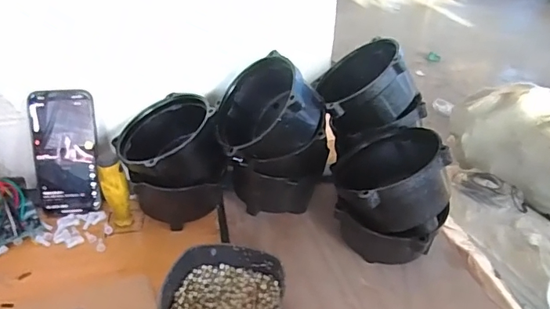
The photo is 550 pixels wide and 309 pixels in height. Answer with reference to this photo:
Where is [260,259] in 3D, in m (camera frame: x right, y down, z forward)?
(-0.016, 0.116, 0.528)

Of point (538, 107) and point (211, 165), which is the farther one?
point (538, 107)

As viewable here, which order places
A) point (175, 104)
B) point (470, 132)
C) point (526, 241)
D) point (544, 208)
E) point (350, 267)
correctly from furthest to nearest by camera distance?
point (470, 132)
point (544, 208)
point (526, 241)
point (175, 104)
point (350, 267)

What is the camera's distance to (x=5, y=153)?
667mm

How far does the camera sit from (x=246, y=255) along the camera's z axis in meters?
0.53

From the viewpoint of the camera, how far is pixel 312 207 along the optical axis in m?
0.68

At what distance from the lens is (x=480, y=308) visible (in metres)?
0.52

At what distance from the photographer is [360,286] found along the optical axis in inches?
21.87

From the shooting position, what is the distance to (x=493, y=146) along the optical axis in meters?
1.56

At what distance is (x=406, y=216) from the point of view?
1.683 feet

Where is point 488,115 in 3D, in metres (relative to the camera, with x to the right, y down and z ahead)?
(0.744, -0.135, 1.674)

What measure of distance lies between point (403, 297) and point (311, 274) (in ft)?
0.35

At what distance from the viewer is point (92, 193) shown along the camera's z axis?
0.65 meters

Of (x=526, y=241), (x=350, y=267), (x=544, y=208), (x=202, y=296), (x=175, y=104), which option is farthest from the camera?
(x=544, y=208)

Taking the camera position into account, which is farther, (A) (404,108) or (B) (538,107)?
(B) (538,107)

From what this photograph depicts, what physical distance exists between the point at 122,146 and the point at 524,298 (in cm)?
97.9

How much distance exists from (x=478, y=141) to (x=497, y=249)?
485 millimetres

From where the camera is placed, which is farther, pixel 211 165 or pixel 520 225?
pixel 520 225

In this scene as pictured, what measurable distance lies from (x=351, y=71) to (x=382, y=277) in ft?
0.95

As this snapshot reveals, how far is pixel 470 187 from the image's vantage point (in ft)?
4.77

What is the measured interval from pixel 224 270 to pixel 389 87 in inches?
11.55

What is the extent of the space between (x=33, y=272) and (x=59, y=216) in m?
0.10

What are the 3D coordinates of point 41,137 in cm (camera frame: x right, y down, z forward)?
(-30.6, -2.2, 62.9)
